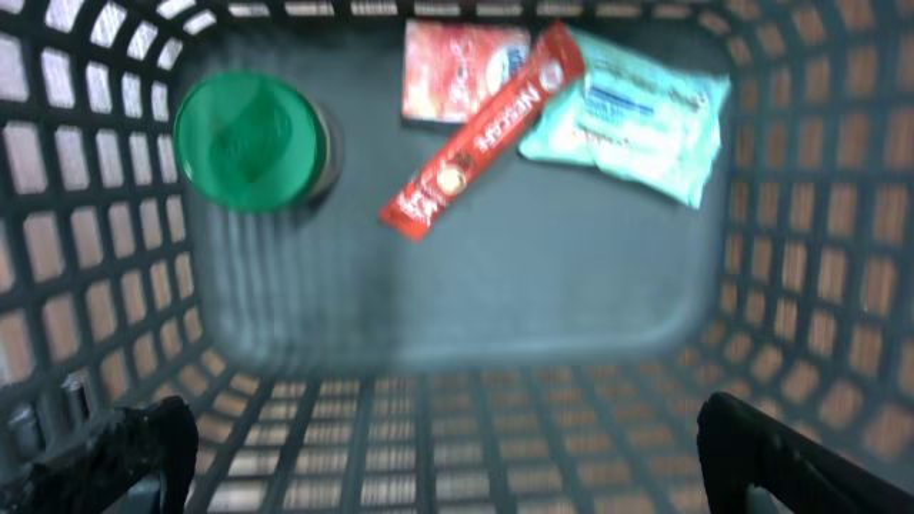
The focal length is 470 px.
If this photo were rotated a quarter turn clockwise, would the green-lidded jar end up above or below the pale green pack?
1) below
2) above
2
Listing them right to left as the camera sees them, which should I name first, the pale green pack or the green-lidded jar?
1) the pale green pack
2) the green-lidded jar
1
